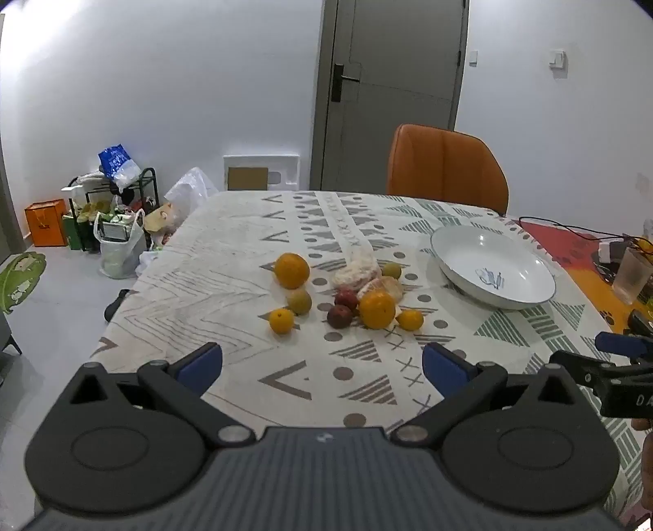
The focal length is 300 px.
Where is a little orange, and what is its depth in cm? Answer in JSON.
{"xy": [282, 321], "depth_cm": 29.0}
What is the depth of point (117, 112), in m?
1.39
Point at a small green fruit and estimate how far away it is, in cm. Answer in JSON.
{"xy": [392, 271], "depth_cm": 37.8}
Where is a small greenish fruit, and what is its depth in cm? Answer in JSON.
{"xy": [299, 300], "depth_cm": 31.7}
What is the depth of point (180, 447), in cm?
5.0
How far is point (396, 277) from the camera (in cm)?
38.0
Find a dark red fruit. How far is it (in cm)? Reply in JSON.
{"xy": [340, 315], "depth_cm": 30.5}
